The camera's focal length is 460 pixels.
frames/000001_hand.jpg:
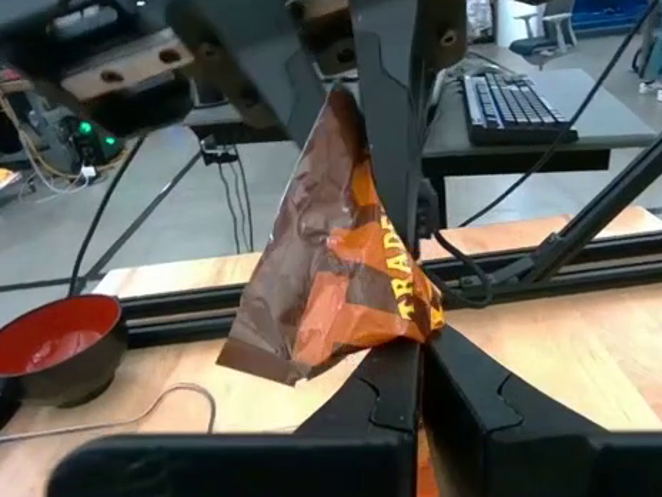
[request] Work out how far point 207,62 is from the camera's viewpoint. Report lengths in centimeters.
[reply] 14.0 cm
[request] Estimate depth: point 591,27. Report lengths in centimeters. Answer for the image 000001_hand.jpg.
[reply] 434.6 cm
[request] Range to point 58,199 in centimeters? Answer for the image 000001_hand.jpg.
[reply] 368.3 cm
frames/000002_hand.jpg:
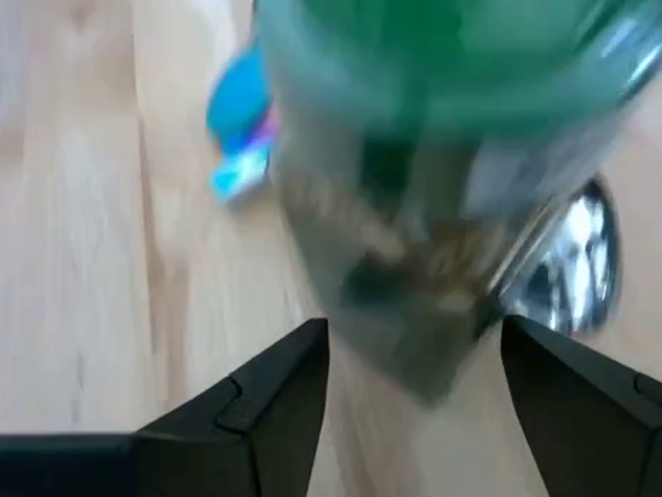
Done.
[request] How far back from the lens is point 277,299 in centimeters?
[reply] 15.1 cm
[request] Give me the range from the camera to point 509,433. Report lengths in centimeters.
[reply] 12.2 cm
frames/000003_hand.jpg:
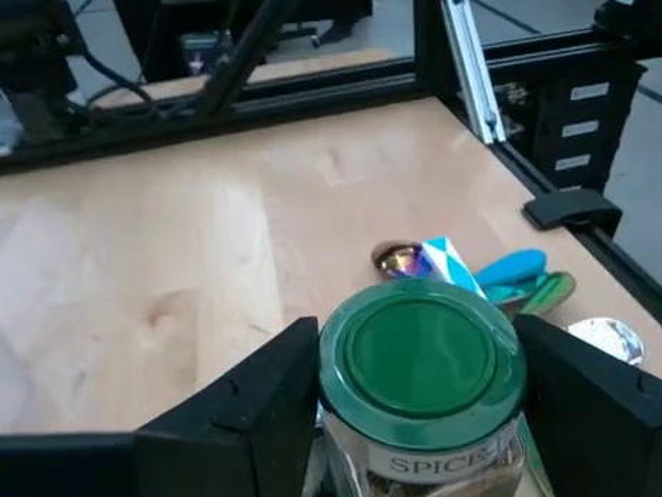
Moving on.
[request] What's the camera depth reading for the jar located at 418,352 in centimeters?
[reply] 9.0 cm
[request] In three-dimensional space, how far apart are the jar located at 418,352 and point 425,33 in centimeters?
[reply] 40.6 cm
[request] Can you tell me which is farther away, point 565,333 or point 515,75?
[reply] point 515,75
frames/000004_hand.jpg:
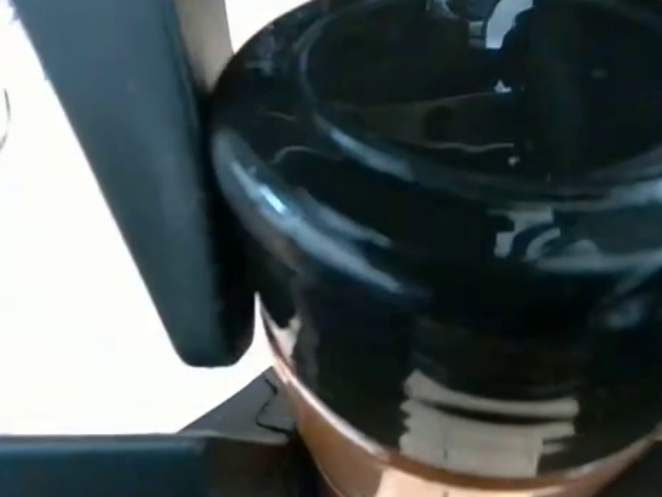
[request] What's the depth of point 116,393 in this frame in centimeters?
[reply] 22.9 cm
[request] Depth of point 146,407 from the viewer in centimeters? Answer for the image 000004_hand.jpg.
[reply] 22.4 cm
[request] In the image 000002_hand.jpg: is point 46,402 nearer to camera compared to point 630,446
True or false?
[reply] false
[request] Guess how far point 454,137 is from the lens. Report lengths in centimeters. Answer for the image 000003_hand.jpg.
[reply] 38.5 cm
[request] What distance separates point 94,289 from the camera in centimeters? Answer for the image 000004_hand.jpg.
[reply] 25.7 cm
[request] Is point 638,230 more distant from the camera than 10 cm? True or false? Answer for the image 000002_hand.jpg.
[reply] true
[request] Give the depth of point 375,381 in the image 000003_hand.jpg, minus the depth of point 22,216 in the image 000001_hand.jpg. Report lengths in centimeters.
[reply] -335.5 cm
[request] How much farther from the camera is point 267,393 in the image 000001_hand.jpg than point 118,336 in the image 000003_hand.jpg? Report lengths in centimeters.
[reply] 14.4 cm
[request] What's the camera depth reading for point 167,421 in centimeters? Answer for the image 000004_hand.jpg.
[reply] 21.9 cm
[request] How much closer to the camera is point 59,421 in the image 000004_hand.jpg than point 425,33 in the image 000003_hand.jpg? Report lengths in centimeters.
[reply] 19.8 cm
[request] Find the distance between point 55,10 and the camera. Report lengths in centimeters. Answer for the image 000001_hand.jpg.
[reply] 13.7 cm
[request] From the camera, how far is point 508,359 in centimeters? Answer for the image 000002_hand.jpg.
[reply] 9.8 cm
